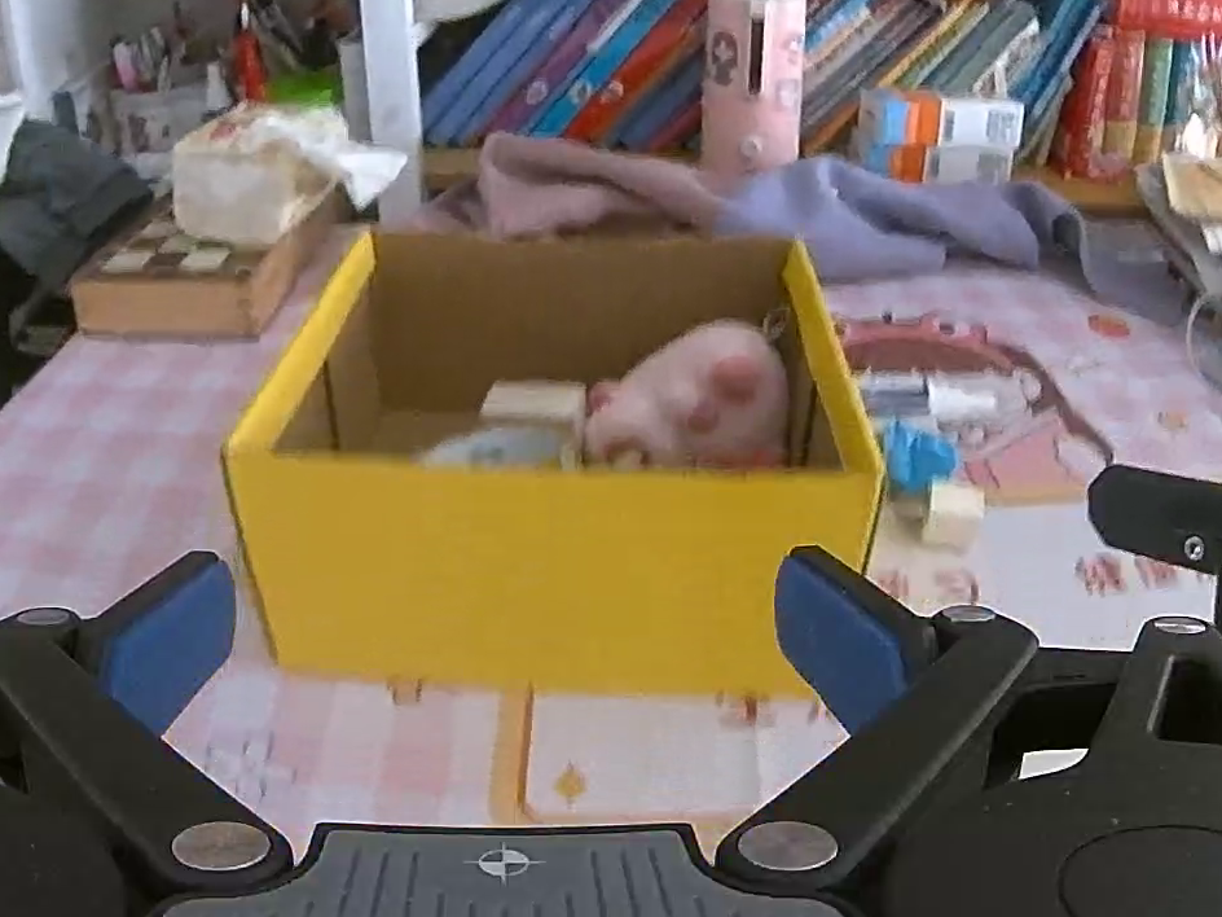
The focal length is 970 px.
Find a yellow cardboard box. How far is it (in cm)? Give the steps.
Location: (557, 564)
Endpoints: (223, 459), (883, 472)
Apparent size = √((883 − 223)² + (472 − 459)²) = 660 px
Actual size ≈ 23.4 cm
Depth = focal length × actual size / apparent size = 970 × 23.4 / 660 = 34.4 cm
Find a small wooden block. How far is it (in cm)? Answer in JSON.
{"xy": [533, 408], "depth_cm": 48.7}
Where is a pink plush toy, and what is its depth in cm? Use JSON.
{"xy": [693, 402], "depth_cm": 45.3}
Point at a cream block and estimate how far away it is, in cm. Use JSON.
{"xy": [952, 512], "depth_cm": 42.8}
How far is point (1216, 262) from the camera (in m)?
0.582
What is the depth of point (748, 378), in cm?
44.7
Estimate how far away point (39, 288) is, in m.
0.774
